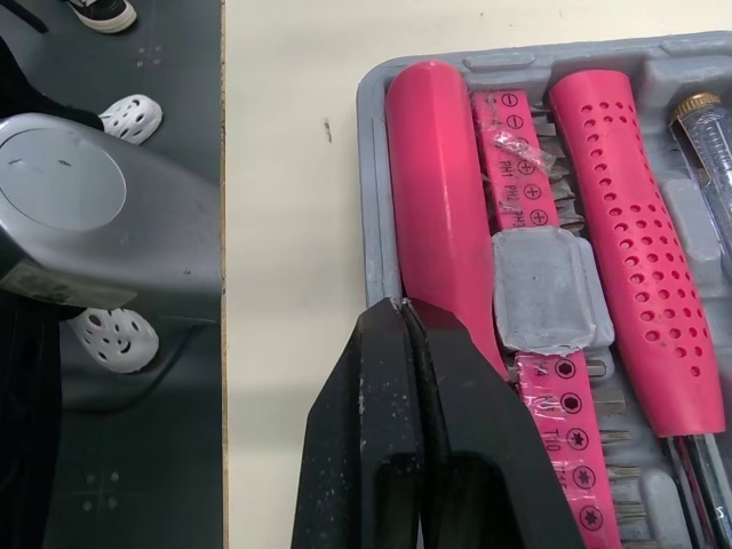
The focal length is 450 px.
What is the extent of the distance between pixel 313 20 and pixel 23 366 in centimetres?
20.1

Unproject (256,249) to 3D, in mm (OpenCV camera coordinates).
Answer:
(-33, -8, 136)

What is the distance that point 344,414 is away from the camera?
0.064 m

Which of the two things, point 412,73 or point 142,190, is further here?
point 142,190

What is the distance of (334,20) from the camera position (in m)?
0.167

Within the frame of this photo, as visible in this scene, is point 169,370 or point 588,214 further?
point 169,370

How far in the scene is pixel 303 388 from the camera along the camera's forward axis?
12.0cm

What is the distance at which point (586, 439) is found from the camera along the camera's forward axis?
3.83 inches

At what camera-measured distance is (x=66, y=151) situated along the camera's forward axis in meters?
0.217

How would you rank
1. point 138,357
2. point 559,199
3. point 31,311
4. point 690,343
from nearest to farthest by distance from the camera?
1. point 690,343
2. point 559,199
3. point 31,311
4. point 138,357

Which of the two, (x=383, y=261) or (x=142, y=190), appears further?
(x=142, y=190)

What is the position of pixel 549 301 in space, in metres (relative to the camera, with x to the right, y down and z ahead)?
(0.044, 0.006, 0.108)

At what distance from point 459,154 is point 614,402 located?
0.069 metres

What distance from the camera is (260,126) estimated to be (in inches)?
6.00

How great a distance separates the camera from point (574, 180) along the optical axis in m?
0.127

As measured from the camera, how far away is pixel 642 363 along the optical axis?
4.07 inches

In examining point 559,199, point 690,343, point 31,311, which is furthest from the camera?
point 31,311

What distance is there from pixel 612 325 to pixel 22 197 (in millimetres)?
235

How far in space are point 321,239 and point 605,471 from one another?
93mm

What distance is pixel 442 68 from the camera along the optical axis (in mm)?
118

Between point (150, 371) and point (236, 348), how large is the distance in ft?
2.588

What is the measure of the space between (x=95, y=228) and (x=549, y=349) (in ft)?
0.699

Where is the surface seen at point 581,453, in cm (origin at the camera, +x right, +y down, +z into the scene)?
(4.7, 3.8, 9.6)
